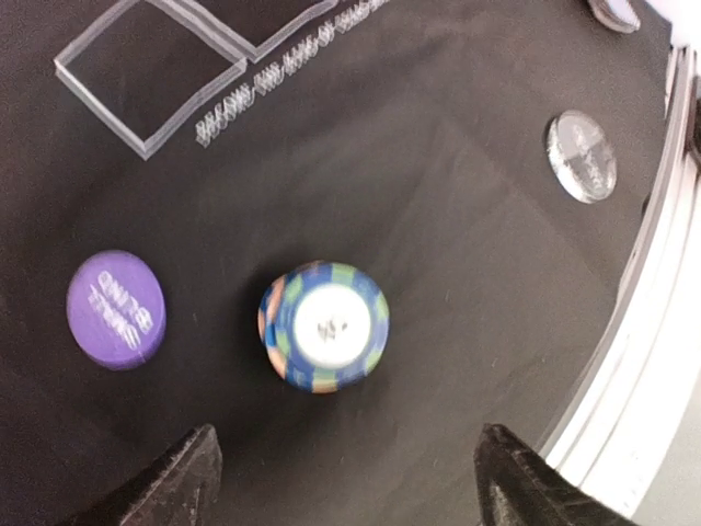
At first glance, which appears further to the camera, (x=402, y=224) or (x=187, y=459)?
(x=402, y=224)

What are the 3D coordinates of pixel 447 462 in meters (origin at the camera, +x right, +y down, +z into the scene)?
(0.049, 0.100, 0.159)

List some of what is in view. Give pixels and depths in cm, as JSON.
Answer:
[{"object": "flat purple disc", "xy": [116, 308], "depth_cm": 13.6}]

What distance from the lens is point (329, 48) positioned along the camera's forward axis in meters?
0.18

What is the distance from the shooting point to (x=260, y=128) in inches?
6.51

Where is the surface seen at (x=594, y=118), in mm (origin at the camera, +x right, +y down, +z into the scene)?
(184, -104, 224)

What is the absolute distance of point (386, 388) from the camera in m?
0.16

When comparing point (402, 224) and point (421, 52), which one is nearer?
point (402, 224)

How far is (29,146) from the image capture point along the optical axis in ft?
0.45

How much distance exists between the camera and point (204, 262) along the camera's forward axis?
0.494ft

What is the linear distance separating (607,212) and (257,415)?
0.800 ft

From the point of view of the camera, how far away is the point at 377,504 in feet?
0.49

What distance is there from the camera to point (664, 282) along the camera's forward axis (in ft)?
0.71

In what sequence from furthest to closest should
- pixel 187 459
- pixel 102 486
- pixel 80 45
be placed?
pixel 80 45 → pixel 102 486 → pixel 187 459

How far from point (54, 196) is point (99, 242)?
0.04 m

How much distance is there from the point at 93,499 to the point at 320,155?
19.6cm

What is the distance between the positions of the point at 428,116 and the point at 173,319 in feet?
0.53

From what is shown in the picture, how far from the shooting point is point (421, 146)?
18.3cm
